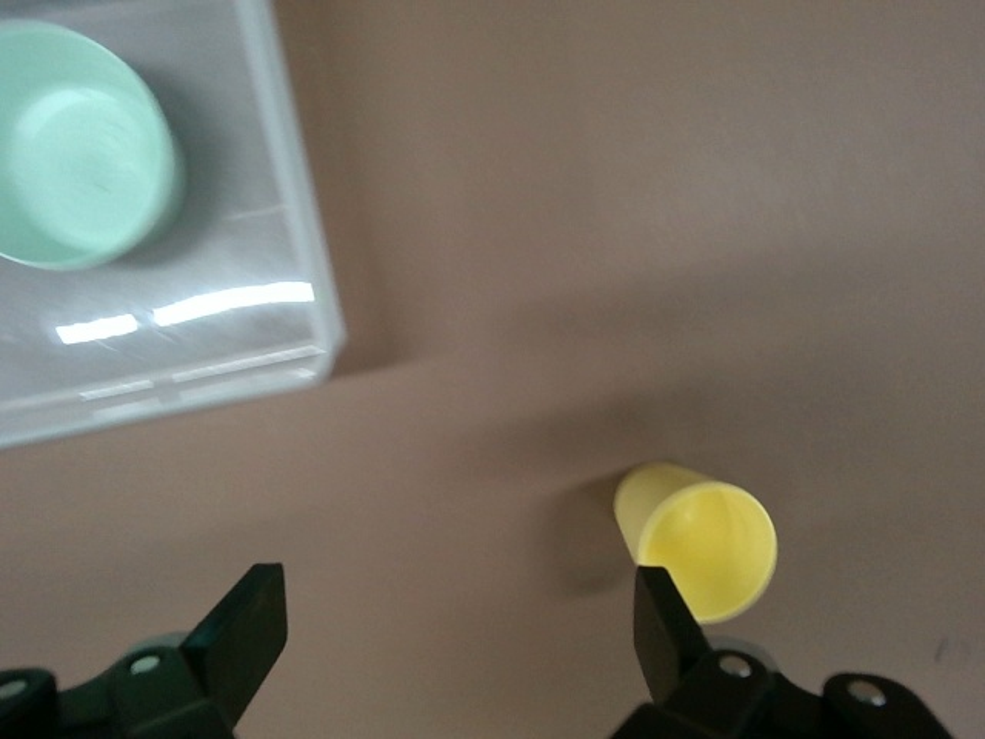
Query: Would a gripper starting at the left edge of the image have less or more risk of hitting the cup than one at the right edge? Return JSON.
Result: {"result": "less"}
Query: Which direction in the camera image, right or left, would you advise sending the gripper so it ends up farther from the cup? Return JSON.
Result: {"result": "left"}
